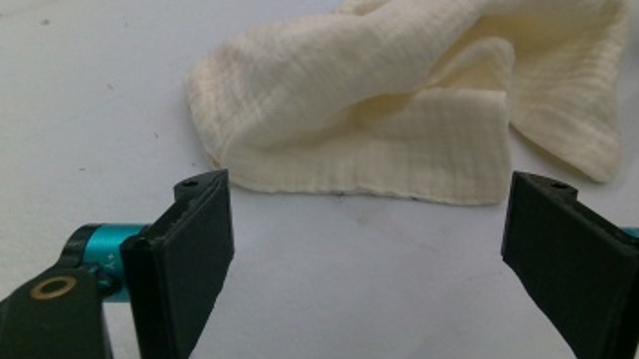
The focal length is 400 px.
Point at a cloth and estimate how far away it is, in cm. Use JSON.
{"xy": [418, 95], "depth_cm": 18.4}
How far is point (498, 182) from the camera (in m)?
0.184
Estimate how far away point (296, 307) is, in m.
0.153
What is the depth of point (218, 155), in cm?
18.7
